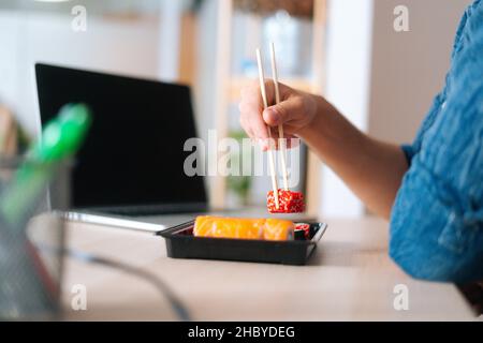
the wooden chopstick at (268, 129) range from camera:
84.8 centimetres
